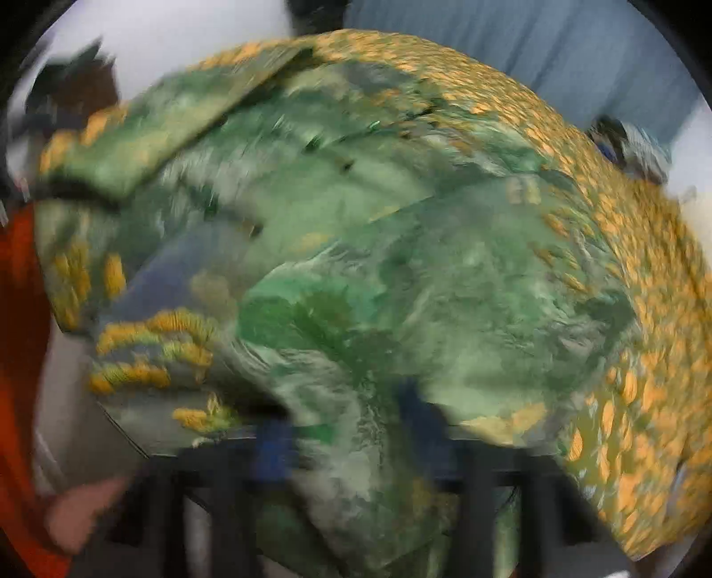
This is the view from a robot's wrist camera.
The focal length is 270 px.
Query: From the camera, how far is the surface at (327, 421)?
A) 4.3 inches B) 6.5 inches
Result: A) 4.3 inches
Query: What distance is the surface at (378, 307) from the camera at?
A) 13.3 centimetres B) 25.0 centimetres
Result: A) 13.3 centimetres
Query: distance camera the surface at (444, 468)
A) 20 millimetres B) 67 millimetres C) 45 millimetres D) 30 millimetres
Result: B) 67 millimetres
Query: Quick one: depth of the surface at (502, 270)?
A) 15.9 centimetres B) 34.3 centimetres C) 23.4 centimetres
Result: A) 15.9 centimetres
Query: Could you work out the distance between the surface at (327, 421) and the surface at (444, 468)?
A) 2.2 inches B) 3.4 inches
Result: A) 2.2 inches
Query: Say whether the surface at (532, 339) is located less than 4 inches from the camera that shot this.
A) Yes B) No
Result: B) No
